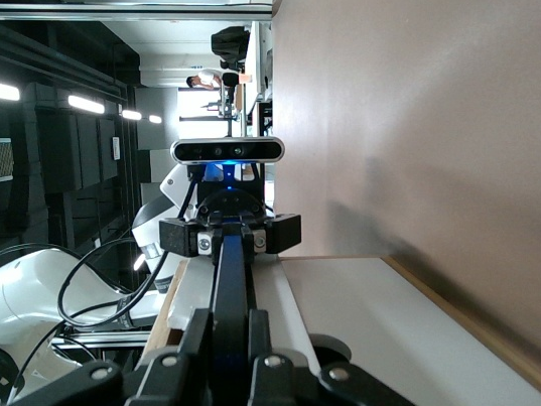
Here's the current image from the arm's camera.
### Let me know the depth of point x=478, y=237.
26.6 cm

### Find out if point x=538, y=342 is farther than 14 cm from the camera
yes

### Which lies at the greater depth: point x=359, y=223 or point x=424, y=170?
point x=359, y=223

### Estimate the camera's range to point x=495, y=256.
25.0 cm

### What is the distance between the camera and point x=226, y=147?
35.8 cm

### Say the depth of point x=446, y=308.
29.4 cm

